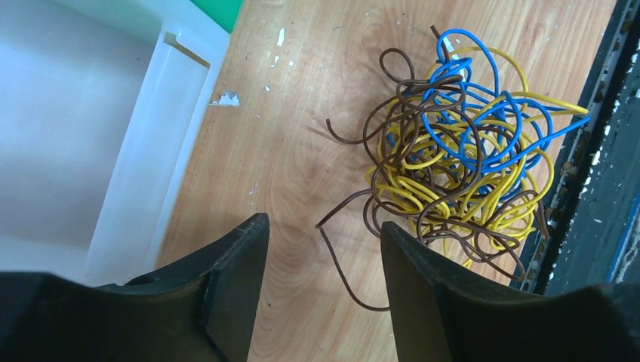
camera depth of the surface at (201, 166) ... 16.2 cm.
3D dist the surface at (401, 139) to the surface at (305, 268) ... 9.0 cm.
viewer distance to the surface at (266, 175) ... 17.2 cm.
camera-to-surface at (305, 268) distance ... 18.6 cm.
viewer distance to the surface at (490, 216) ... 15.1 cm.
